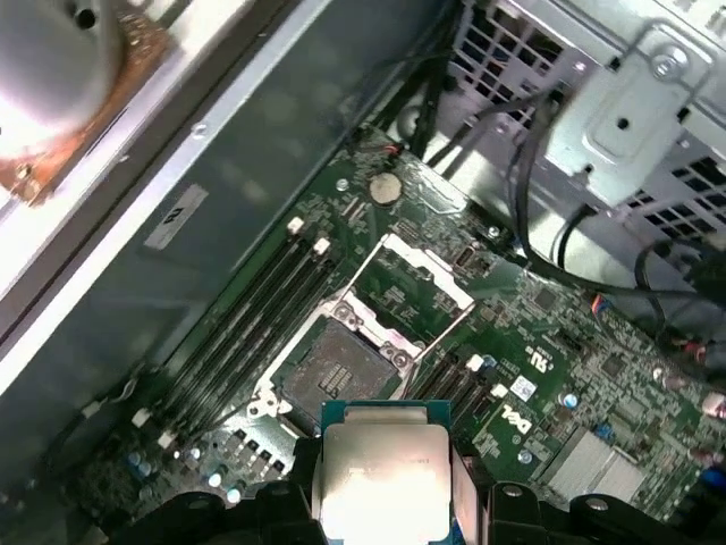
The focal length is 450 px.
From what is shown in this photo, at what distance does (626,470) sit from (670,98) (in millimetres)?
208

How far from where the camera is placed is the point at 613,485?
26.5 cm

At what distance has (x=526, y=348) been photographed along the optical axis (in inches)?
11.07

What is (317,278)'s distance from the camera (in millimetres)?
281

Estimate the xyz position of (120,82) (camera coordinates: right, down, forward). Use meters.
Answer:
(-0.167, -0.136, 0.310)

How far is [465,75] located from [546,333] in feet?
0.573

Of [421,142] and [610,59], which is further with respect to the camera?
[421,142]

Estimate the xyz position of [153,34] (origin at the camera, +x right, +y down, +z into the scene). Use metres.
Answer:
(-0.144, -0.169, 0.310)

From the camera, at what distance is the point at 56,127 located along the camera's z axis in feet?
0.972

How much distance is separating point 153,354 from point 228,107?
7.23 inches

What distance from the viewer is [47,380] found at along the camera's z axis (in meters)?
0.179

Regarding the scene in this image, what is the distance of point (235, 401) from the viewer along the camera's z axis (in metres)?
0.281

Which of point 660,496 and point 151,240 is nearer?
point 151,240

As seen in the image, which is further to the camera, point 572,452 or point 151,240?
point 572,452

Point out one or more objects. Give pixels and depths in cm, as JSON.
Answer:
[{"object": "cpu cover", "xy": [435, 267], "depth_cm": 28.6}]

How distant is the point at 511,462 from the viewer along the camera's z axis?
0.905 feet

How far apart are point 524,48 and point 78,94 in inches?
10.92

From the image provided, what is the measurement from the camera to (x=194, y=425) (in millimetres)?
278
